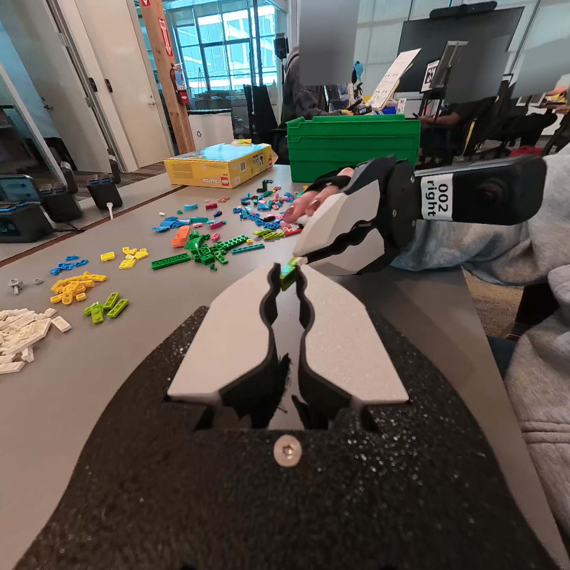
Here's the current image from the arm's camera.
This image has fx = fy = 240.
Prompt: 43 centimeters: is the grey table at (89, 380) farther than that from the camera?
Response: No.

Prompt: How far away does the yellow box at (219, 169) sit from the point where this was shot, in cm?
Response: 57.1

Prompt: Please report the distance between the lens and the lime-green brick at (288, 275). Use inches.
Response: 5.6

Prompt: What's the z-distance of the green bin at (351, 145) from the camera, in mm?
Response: 535

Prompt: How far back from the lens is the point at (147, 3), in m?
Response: 2.527

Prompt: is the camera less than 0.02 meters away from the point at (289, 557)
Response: No.

